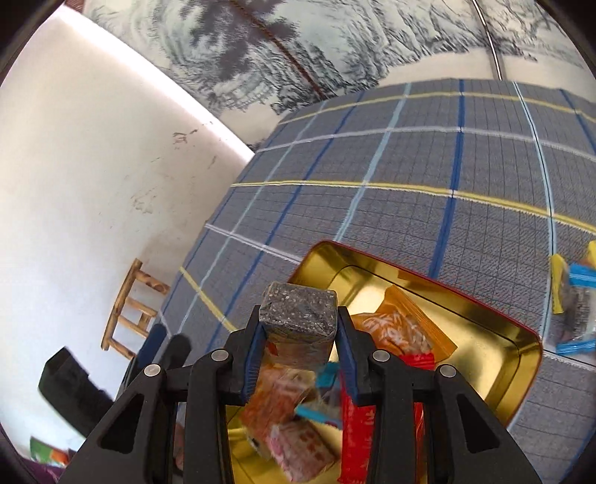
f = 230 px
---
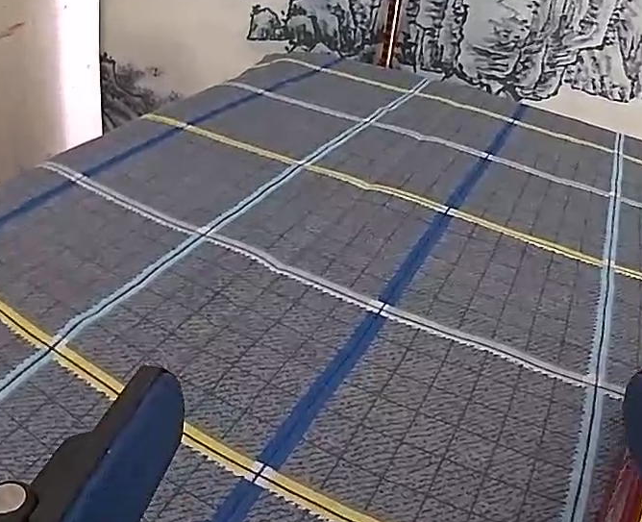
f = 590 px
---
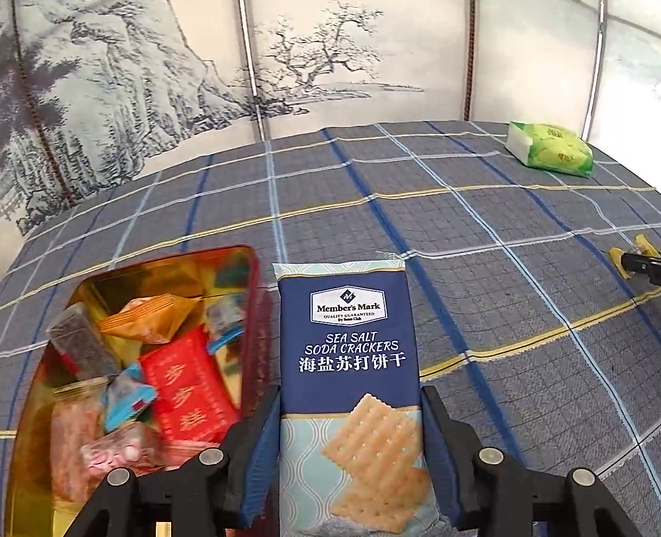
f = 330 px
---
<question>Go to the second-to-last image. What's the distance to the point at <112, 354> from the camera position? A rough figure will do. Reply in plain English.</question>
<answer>The range from the camera to the point at <112, 354> is 9 inches.</answer>
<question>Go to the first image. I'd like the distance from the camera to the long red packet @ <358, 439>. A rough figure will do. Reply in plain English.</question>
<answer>From where the picture was taken, the long red packet @ <358, 439> is about 4 inches away.</answer>
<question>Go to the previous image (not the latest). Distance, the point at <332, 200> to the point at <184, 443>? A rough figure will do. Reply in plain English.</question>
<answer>Going straight from the point at <332, 200> to the point at <184, 443> covers 8 inches.</answer>
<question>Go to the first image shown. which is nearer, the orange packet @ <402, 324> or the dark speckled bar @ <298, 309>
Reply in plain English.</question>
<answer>Comparing the orange packet @ <402, 324> and the dark speckled bar @ <298, 309>, the smaller distance from the camera belongs to the dark speckled bar.</answer>
